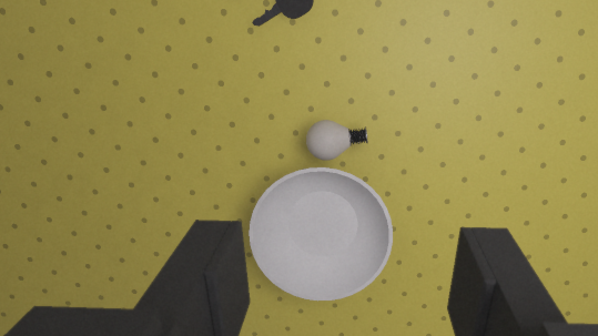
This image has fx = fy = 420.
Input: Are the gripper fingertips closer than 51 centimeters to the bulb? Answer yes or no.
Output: yes
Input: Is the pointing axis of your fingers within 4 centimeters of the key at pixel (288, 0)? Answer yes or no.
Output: no
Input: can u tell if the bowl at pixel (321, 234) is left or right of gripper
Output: left
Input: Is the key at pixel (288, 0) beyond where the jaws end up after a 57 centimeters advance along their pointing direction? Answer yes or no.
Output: no
